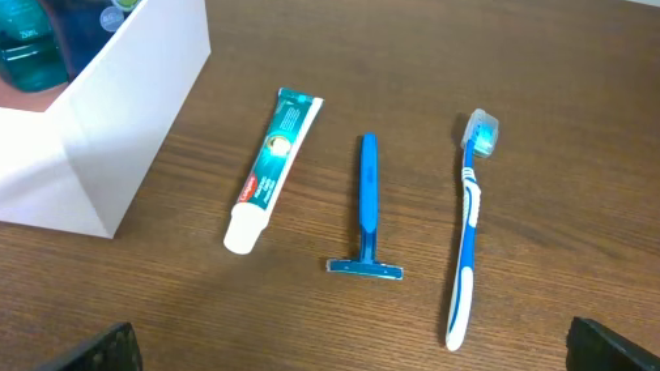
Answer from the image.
The arm's lateral step to align the jaws with the teal bottle seen at (4, 8) is 207 mm left.
The arm's lateral step to align the jaws with the toothbrush seen at (481, 128) is 103 mm right.
The arm's lateral step to align the jaws with the long blue handle seen at (367, 183) is 15 mm right.
The axial distance from the jaws to the toothbrush seen at (481, 128) is 240 mm.
